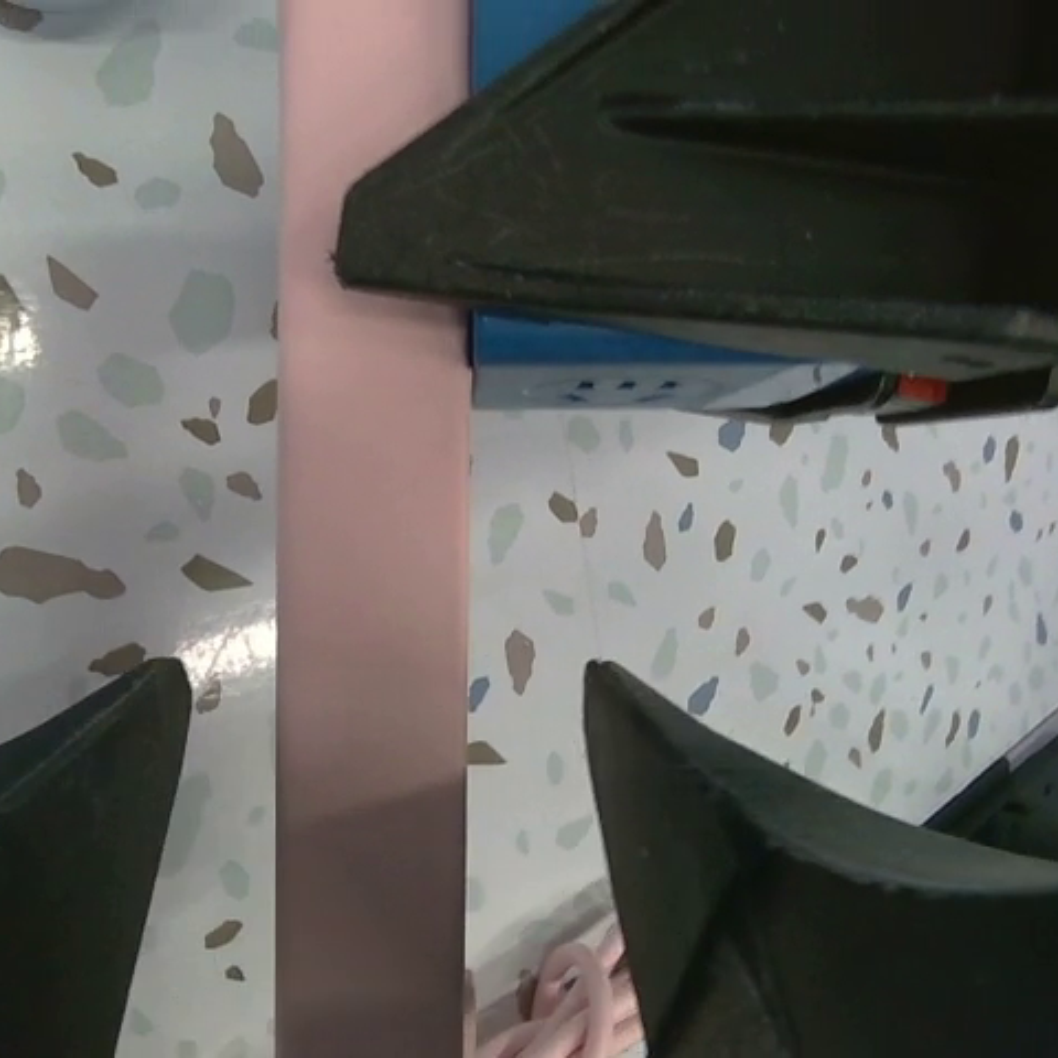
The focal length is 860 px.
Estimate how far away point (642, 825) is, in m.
0.112
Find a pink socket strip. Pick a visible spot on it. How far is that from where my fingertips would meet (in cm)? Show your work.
Where the fingertips would meet: pixel (383, 678), depth ≈ 14.8 cm
Pink socket strip: pixel (375, 380), depth ≈ 11.2 cm
Ahead = object depth - fingertip depth = 11.2 - 14.8 = -3.6 cm
Right of the fingertips ≈ 0.1 cm
Down from the fingertips ≈ -4.5 cm
Total distance = √(ahead² + right² + down²) = √((-3.6)² + 0.1² + (-4.5)²) = 5.8 cm
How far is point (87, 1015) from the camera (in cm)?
10.4
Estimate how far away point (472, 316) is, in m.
0.113
